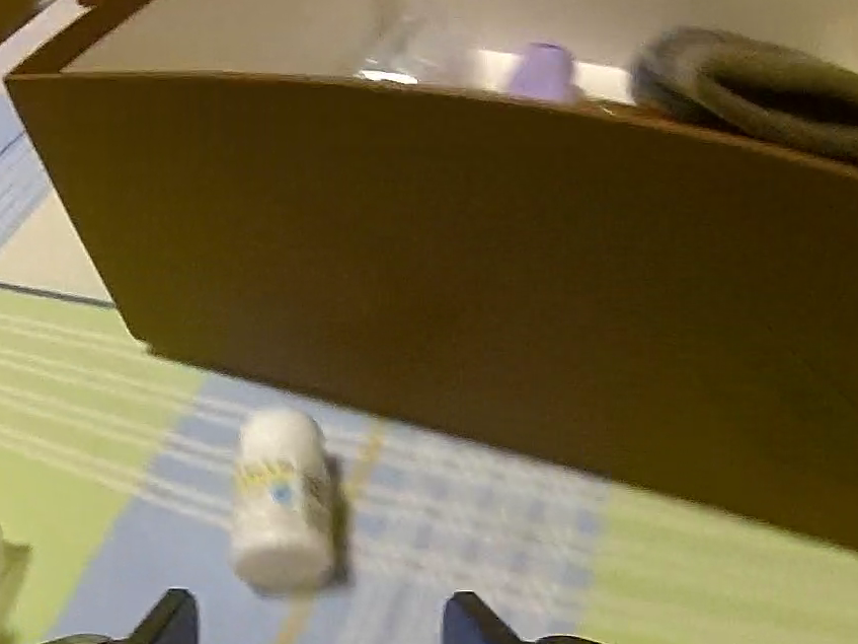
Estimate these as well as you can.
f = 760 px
need width of the white bottle
Report lengths in cm. A rough figure will do.
Answer: ~3 cm
Determine the distance from the box at (773,335) to the white bottle at (283,550). Report lengths in cm. A rough figure will do.
Answer: ~13 cm
how long is the white bottle actually, not in the image
Report lengths in cm. A rough figure will do.
Answer: ~5 cm
